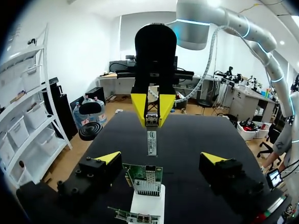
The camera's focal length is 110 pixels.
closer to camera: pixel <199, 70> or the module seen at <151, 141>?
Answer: the module seen at <151, 141>
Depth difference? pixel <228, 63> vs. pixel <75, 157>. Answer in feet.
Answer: 3.3 ft
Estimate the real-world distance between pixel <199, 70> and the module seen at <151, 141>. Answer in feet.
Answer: 9.7 ft
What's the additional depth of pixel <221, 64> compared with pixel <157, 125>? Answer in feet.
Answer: 7.0 ft
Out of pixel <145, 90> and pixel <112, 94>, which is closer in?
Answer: pixel <145, 90>
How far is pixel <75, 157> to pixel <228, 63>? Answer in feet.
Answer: 12.8 ft
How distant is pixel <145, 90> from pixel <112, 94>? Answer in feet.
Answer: 11.0 ft
